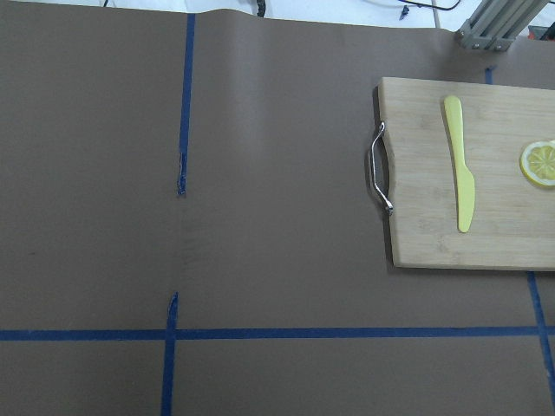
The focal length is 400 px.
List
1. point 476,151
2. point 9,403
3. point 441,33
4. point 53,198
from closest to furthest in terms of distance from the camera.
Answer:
point 9,403
point 53,198
point 476,151
point 441,33

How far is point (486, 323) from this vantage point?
44.2cm

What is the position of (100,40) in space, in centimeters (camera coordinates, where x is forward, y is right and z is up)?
(49.7, -22.0, 21.0)

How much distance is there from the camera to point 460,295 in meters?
0.448

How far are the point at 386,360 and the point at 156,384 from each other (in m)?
0.231

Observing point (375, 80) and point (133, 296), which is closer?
point (133, 296)

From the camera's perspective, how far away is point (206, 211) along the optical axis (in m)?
0.446

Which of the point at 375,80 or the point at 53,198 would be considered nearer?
the point at 53,198

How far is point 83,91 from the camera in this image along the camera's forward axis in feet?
1.553

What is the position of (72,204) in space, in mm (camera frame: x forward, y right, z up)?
(431, -220, 7)

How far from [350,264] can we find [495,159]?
22.6 cm

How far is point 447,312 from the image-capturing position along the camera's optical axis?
1.446 ft

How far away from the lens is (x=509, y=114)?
1.692ft

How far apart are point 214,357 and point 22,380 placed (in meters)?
0.178

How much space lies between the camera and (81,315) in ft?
1.307

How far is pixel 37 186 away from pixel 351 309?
0.361 m

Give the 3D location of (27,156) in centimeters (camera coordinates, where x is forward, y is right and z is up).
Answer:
(44.1, -27.5, 5.9)

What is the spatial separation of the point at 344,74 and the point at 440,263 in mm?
265

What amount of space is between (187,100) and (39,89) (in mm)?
170

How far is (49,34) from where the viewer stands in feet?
1.614

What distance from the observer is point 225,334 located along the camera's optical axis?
40.8cm

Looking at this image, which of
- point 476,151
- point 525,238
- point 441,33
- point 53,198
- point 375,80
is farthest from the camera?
point 441,33

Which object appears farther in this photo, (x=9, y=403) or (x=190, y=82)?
(x=190, y=82)
